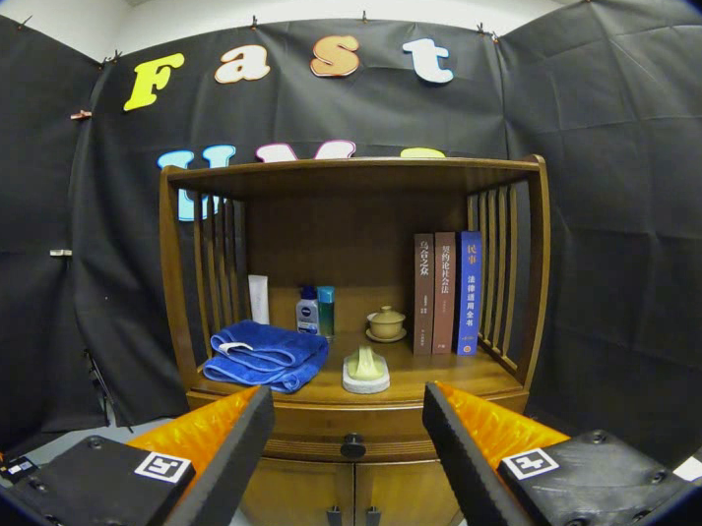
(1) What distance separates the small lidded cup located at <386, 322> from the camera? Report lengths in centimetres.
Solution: The depth is 67.4 centimetres.
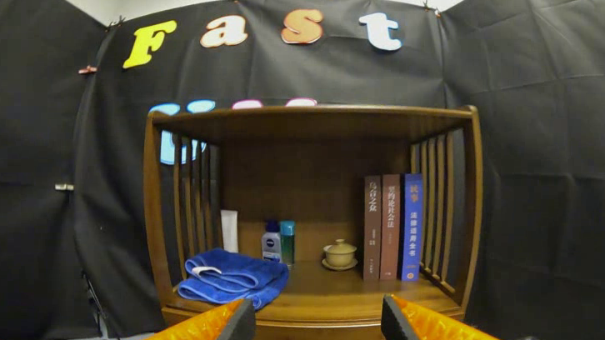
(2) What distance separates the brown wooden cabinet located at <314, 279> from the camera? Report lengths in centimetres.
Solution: The depth is 57.7 centimetres.
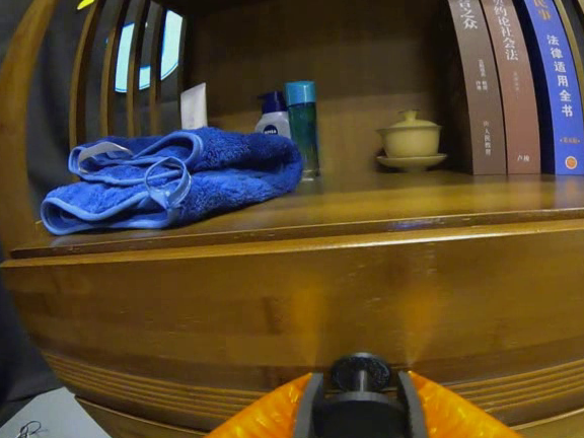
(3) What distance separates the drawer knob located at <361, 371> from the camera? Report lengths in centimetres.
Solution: The depth is 12.5 centimetres.
